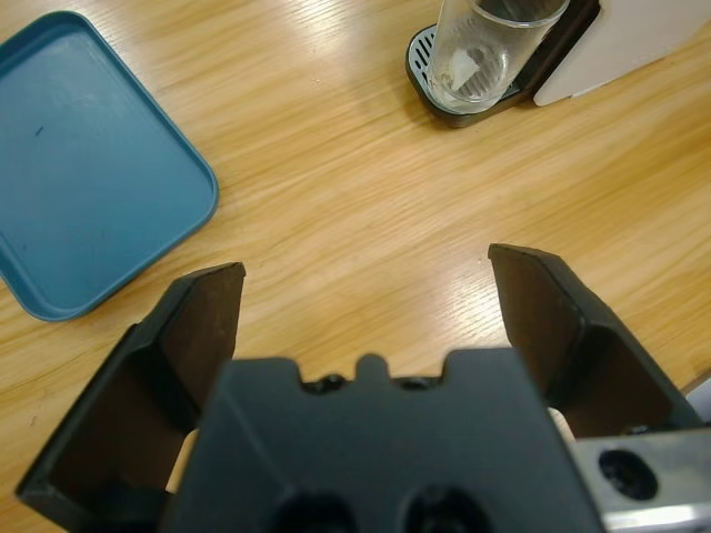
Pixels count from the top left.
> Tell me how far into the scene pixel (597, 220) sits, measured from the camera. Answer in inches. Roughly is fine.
Roughly 11 in.
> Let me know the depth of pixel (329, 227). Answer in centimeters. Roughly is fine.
Looks like 27 cm.
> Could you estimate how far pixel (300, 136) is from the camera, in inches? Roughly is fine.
Close to 11 in.
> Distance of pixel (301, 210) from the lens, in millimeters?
About 269 mm.
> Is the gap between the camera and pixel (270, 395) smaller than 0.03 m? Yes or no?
No.
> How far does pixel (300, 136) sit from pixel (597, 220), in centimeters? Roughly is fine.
Roughly 27 cm in a straight line.
